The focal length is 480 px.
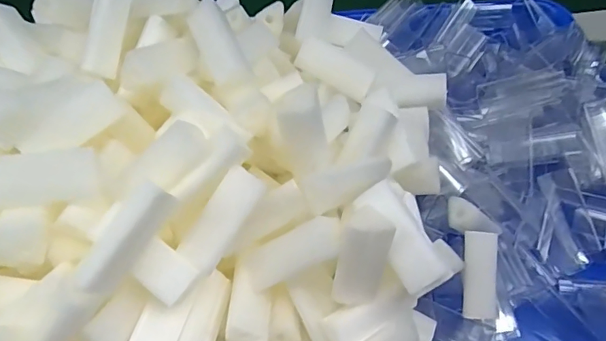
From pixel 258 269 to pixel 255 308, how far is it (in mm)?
17

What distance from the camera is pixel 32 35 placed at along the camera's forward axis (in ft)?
0.850

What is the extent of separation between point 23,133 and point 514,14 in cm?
40.1

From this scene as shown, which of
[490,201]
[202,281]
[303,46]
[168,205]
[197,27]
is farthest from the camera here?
[490,201]

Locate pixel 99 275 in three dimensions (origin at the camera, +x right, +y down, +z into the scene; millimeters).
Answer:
(-73, 38, 175)

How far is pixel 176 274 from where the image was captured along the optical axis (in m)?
0.192

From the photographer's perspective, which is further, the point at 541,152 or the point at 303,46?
the point at 541,152

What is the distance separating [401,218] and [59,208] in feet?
0.455

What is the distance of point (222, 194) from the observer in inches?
8.00

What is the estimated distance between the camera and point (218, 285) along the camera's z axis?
217 mm

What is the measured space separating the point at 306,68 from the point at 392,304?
138 mm

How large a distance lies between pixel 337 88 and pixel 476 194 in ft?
0.376

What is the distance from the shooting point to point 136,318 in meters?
0.198

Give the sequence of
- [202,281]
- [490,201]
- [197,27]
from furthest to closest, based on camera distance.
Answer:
[490,201] → [197,27] → [202,281]

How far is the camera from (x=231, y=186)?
0.203 metres

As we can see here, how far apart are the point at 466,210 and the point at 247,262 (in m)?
0.125

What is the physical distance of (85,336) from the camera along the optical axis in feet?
0.607

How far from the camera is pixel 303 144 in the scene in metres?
0.217

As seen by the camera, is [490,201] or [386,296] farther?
[490,201]

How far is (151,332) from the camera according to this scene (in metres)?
0.197

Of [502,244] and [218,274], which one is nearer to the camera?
[218,274]

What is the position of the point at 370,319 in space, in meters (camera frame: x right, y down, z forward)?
(0.031, 0.067, 0.218)

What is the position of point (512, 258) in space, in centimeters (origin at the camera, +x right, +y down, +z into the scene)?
(13.3, 5.6, 30.6)
